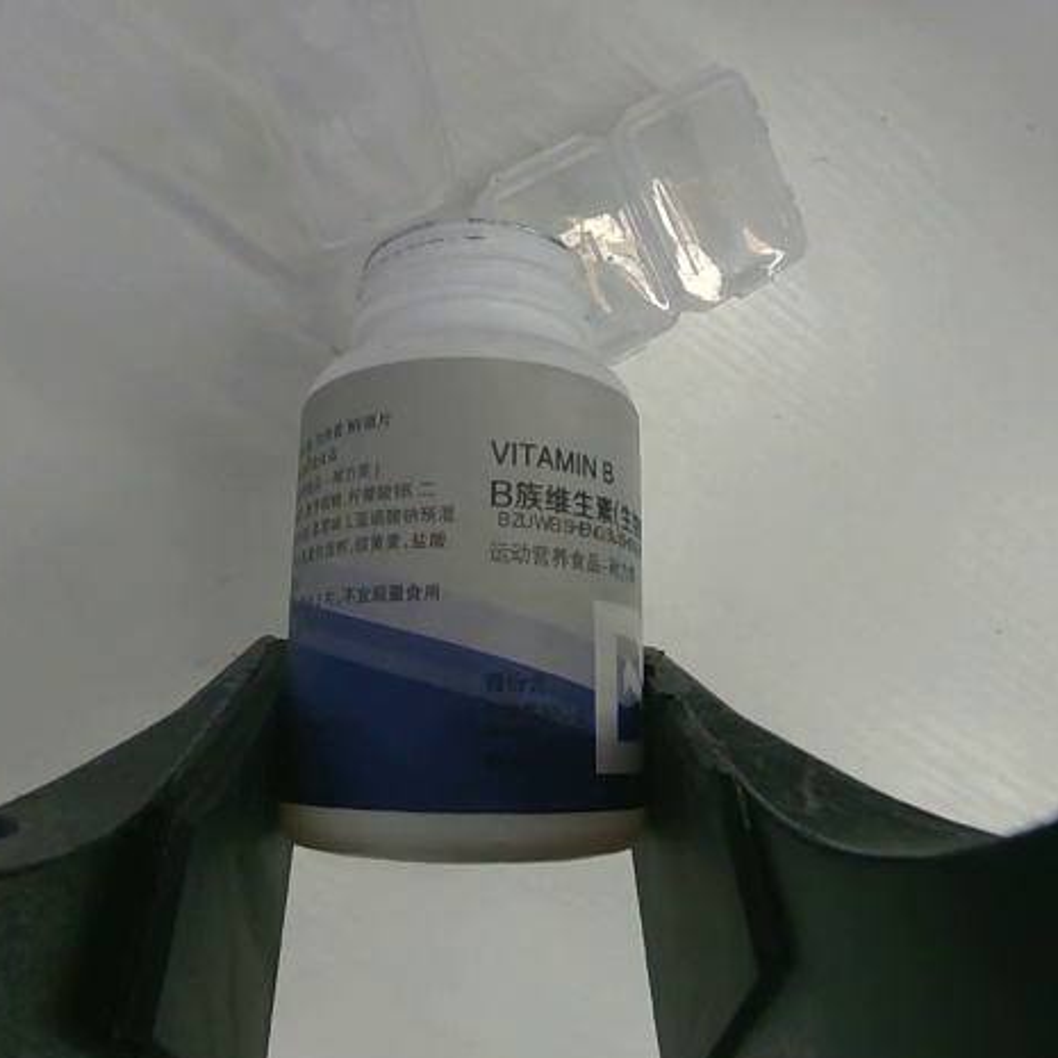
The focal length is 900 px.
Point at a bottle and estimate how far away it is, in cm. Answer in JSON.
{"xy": [467, 615], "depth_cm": 10.5}
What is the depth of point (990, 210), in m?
0.203
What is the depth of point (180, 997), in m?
0.083
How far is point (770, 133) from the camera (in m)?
0.191
